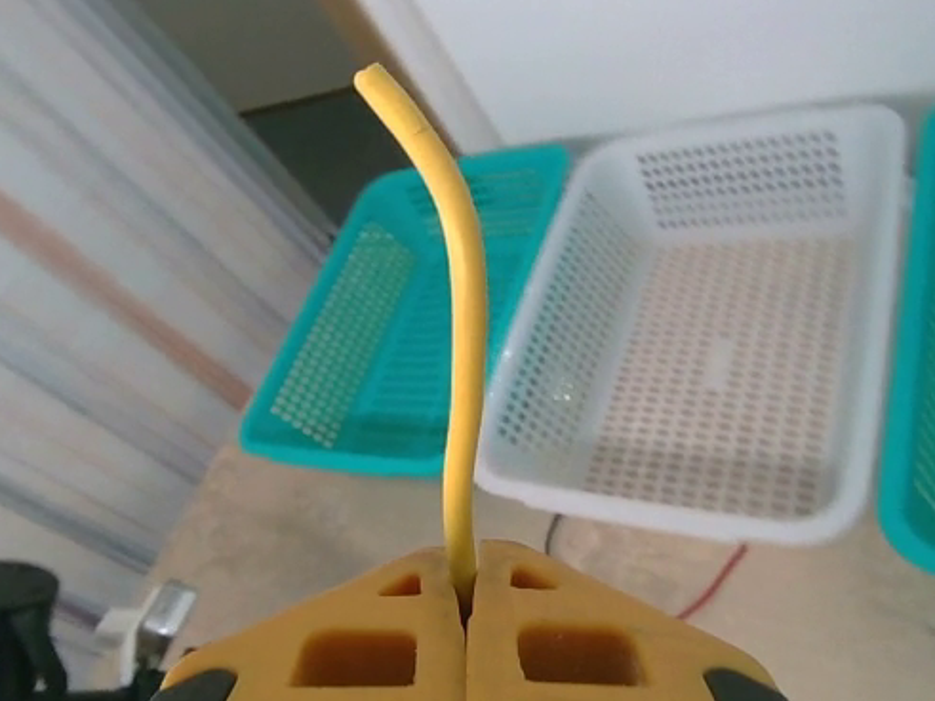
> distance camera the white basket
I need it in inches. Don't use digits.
Twenty-four inches.
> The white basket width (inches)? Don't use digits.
Eleven inches.
